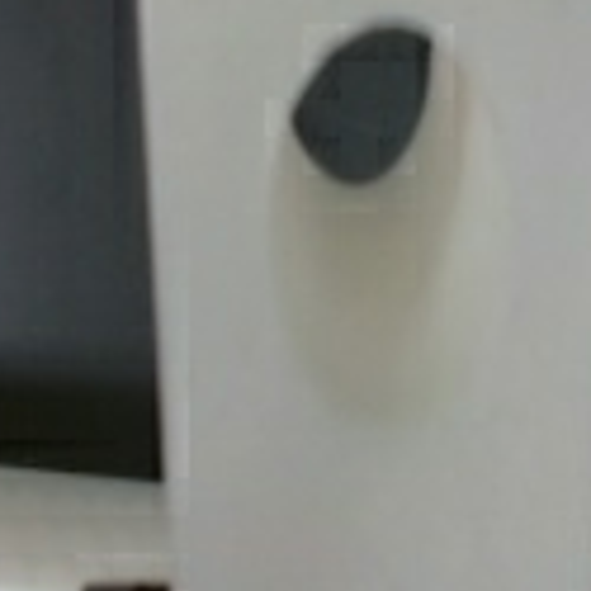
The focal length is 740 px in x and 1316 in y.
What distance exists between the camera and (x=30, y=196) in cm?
19.0

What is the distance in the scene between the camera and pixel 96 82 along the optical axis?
7.22 inches

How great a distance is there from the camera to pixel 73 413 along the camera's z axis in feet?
0.673

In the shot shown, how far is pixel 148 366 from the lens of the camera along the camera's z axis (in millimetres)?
203

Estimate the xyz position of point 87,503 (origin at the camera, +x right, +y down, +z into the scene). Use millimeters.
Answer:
(-55, 31, 200)

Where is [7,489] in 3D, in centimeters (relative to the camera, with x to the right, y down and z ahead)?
(-7.6, 2.9, 20.0)

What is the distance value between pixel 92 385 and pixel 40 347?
1.4 cm

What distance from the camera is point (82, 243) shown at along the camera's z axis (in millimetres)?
194

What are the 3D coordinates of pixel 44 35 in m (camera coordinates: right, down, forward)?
(-0.060, -0.035, 0.180)

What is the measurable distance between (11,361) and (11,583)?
3.4 centimetres

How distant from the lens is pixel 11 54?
18.1 centimetres

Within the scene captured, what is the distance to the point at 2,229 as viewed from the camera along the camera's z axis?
0.192 metres

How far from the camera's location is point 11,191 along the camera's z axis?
0.190 m

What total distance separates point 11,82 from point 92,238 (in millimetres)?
29

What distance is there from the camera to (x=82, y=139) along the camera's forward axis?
187 mm
